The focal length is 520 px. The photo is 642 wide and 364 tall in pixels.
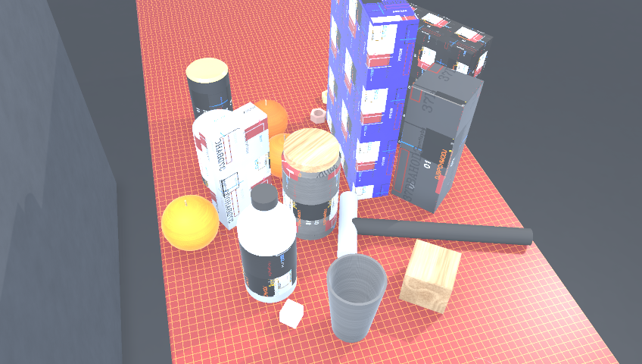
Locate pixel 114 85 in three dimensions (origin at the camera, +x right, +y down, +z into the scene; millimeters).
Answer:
(-920, -430, 2314)

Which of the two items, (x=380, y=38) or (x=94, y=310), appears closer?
(x=380, y=38)

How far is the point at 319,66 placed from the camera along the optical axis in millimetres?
1045

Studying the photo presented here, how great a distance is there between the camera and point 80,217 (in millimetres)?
1302

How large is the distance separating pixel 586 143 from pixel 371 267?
73.09 inches

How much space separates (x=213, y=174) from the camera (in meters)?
0.69

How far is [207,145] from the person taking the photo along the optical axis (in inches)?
25.65

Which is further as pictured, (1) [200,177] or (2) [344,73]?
(1) [200,177]

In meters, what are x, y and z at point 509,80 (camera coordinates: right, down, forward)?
(0.879, -0.470, 2.416)

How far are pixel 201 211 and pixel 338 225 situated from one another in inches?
7.66

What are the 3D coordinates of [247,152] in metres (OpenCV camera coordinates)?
(-0.096, -0.039, 0.685)

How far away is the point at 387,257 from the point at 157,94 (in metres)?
0.54

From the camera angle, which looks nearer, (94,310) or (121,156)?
(94,310)

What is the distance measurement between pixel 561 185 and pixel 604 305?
509 mm

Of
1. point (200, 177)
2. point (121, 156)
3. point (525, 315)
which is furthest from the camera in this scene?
point (121, 156)

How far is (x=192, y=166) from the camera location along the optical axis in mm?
843

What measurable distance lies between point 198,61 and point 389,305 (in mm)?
483

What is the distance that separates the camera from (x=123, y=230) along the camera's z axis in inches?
69.33

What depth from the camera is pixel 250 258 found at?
2.009 ft

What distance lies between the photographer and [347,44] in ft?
2.31

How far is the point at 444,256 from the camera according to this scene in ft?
2.17

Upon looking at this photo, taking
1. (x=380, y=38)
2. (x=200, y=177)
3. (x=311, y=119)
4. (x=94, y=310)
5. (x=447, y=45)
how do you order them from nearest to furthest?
1. (x=380, y=38)
2. (x=447, y=45)
3. (x=200, y=177)
4. (x=311, y=119)
5. (x=94, y=310)

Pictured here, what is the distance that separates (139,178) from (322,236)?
1.37 metres
